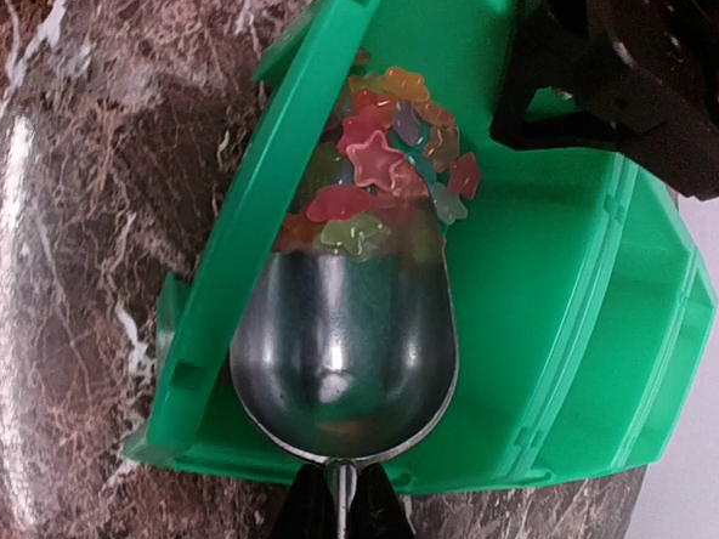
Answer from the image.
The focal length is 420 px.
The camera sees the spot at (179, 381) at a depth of 3.0 inches.
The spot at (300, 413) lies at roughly 3.8 inches from the camera.
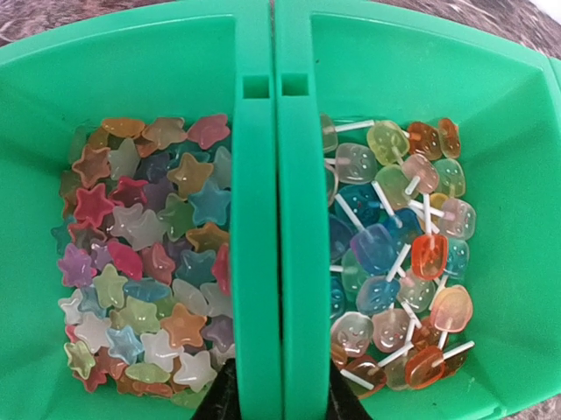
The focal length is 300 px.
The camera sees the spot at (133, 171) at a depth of 5.2 inches.
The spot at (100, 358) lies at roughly 4.7 inches from the camera.
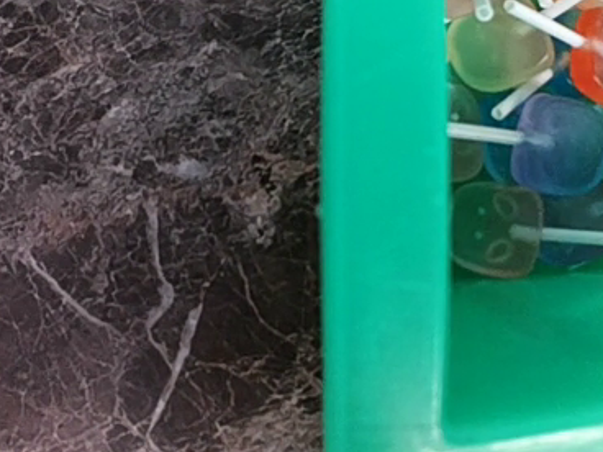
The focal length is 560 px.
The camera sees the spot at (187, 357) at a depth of 6.5 inches.
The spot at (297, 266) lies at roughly 6.5 inches from the camera.
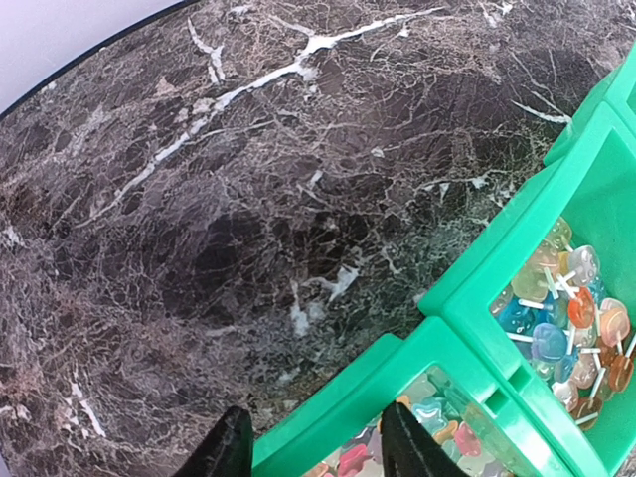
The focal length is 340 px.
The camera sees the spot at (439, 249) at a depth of 6.7 inches.
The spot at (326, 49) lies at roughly 7.6 inches from the camera.
